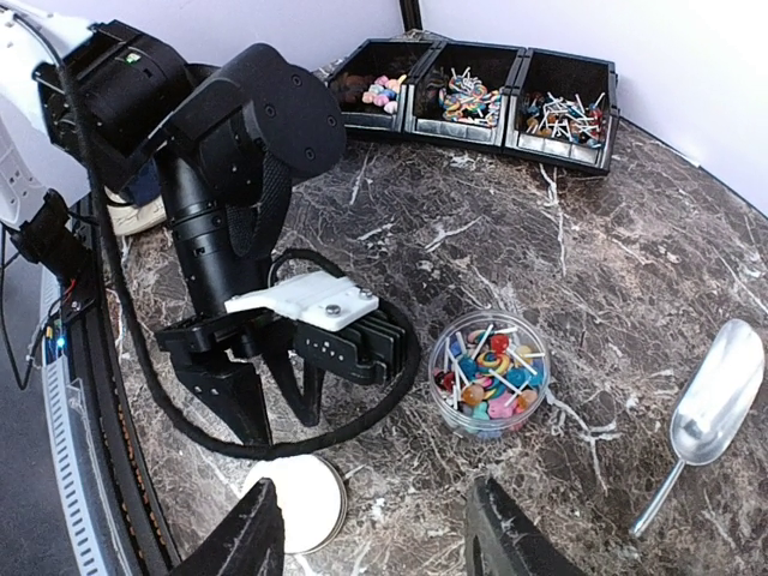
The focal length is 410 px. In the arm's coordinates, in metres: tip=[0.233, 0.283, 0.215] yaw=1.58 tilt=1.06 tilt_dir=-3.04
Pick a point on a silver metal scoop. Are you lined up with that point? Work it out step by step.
Silver metal scoop: at (715, 401)
Going straight down, the gripper lands at: (424, 524)
Error right in the picture ≈ 0.219 m
Error up in the picture ≈ 0.047 m
Picture right, in the arm's axes = (cos(yaw), sin(yaw)) = (cos(1.58), sin(1.58)) = (-0.009, 1.000)
Picture up, in the arm's axes = (-sin(yaw), cos(yaw)) = (-1.000, -0.009)
Move = error right · picture right + error up · picture up = 0.219 · (-0.009, 1.000) + 0.047 · (-1.000, -0.009) = (-0.049, 0.219) m
New position = tip + move = (0.233, 0.283) + (-0.049, 0.219) = (0.184, 0.502) m
Distance to move = √((-0.049)² + 0.219²) = 0.224 m
Lined up (within 0.02 m)? 0.224 ≥ 0.02, so no
